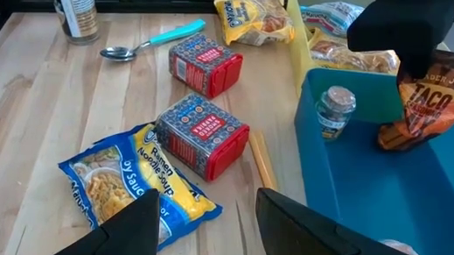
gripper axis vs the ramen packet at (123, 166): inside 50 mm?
Nope.
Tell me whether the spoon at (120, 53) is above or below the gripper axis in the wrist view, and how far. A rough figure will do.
49 mm up.
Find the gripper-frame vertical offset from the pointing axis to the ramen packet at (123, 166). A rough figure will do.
54 mm down.
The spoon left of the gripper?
Yep.
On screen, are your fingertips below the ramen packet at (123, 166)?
Yep.
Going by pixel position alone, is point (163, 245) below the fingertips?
Yep.
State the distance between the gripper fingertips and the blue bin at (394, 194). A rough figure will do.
295 mm.
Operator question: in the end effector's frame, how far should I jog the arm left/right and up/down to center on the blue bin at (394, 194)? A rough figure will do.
215 mm right, then 92 mm down.
